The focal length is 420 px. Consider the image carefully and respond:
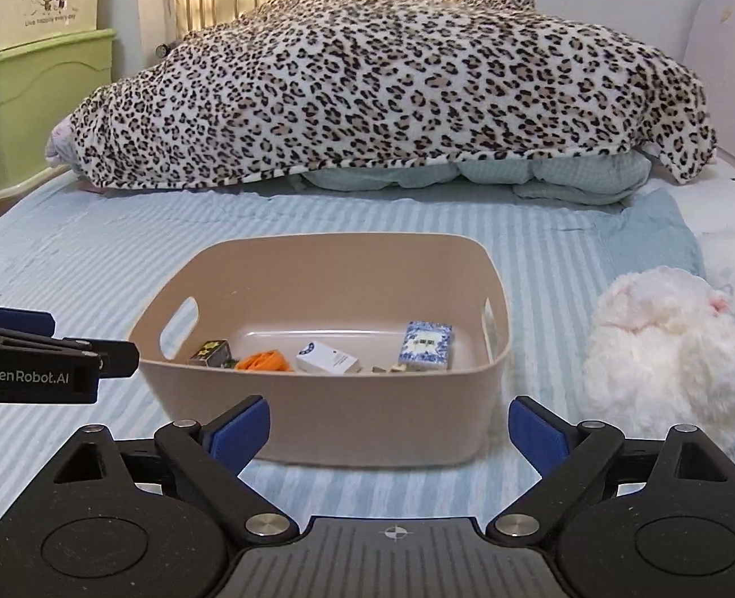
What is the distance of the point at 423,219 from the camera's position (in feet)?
2.269

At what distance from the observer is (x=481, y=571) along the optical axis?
0.047 meters

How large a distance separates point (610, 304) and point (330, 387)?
0.299 m

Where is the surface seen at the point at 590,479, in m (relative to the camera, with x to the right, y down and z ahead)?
(0.041, 0.034, 0.066)

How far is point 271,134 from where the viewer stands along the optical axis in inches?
29.10

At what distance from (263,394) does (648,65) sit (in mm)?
770

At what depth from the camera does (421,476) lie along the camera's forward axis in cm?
31.5

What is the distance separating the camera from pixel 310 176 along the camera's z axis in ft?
2.665

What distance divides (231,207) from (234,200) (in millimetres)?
36

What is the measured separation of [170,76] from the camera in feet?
2.627

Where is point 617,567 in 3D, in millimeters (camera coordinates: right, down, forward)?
(33, 37, 42)

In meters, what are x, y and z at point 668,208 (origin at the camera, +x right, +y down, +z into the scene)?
(0.521, -0.160, 0.590)

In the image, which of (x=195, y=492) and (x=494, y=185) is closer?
(x=195, y=492)

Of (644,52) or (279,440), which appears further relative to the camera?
(644,52)

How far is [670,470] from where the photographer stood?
0.200 ft

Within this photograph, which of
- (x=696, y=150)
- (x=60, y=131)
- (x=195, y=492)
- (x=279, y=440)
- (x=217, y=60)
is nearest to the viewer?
(x=195, y=492)

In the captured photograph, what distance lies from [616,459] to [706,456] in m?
0.022

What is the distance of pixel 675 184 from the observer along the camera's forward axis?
0.639m

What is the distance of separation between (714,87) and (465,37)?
85.8 centimetres

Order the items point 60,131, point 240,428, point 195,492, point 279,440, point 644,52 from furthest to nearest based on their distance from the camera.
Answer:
point 60,131
point 644,52
point 279,440
point 240,428
point 195,492

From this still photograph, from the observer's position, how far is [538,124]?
63.2cm

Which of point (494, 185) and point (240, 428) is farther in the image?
point (494, 185)

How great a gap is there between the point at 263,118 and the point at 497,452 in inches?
26.97
